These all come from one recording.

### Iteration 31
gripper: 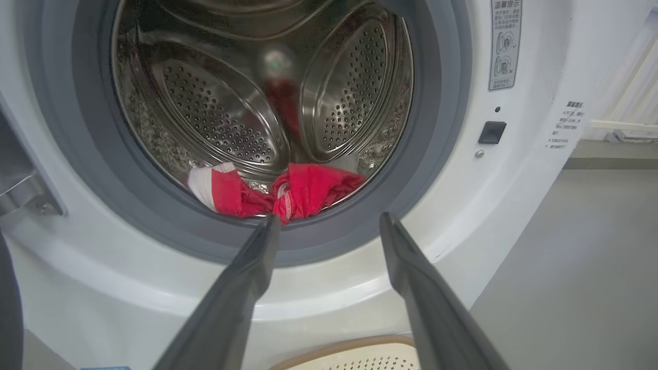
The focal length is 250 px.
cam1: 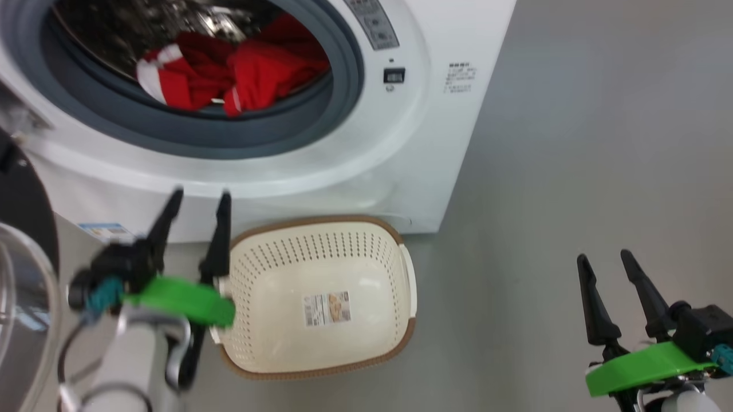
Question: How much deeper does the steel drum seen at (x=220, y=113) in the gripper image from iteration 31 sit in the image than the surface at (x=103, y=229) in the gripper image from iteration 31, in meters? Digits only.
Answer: 0.300


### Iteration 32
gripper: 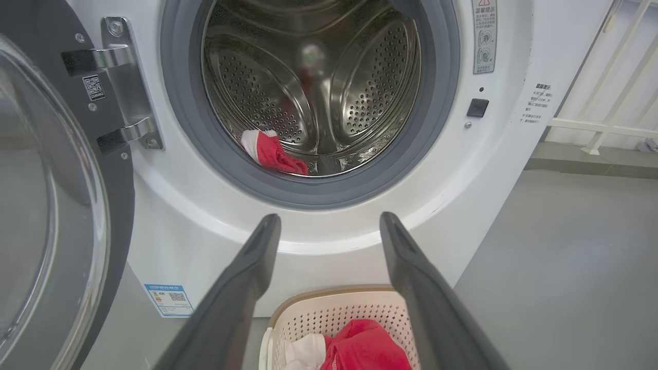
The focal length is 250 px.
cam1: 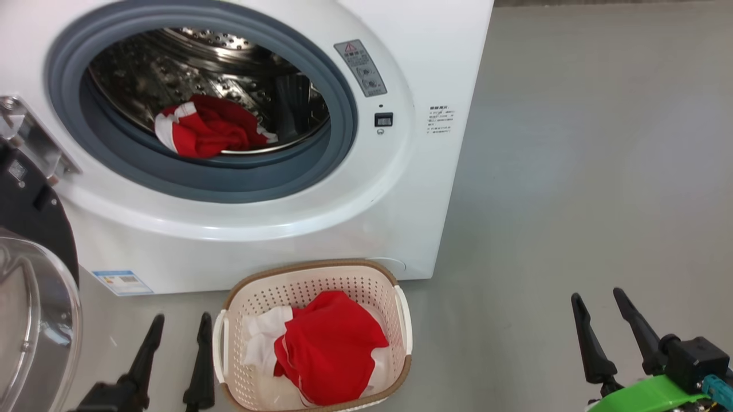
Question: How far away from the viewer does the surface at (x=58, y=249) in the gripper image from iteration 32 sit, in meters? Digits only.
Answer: 0.189

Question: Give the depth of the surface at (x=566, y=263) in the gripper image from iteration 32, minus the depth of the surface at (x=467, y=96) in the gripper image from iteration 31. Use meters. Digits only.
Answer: 0.532

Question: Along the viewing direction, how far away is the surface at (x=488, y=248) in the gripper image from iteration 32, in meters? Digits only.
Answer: 0.768

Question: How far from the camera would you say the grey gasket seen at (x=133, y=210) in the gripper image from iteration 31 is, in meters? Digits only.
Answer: 0.221

